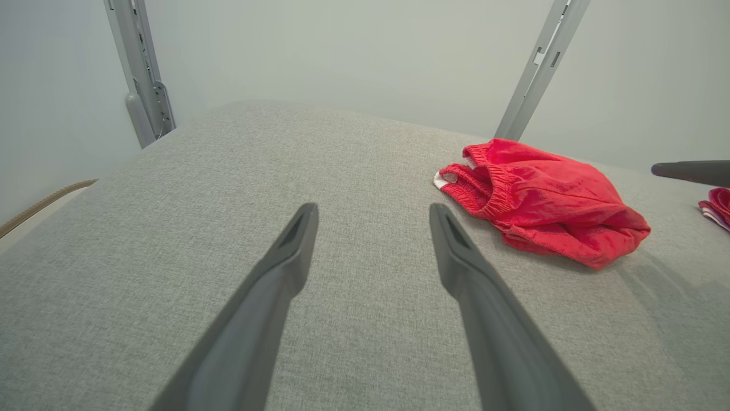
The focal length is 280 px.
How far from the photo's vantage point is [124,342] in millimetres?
160

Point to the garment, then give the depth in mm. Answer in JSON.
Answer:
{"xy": [541, 199], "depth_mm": 241}

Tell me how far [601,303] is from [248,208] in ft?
1.030

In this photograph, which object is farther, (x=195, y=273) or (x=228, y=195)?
(x=228, y=195)

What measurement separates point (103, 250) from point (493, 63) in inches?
31.27

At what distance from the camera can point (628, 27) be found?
59.9 cm

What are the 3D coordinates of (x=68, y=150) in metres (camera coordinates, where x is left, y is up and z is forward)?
(0.592, 0.089, 0.522)

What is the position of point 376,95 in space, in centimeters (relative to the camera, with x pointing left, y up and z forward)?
(-3.1, 27.3, 75.6)

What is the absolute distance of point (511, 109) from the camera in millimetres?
740

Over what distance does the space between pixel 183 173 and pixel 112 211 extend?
0.227 feet

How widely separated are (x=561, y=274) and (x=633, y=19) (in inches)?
28.65

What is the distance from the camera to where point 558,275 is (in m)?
0.237

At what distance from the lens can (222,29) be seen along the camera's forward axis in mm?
694

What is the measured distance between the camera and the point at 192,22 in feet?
2.257

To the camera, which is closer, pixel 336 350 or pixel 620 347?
pixel 336 350

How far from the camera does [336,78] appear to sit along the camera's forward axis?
0.739m

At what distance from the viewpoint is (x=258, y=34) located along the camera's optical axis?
0.694 metres

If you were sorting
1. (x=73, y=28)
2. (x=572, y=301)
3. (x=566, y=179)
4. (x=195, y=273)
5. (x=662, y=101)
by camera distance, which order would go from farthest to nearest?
(x=662, y=101)
(x=73, y=28)
(x=566, y=179)
(x=572, y=301)
(x=195, y=273)
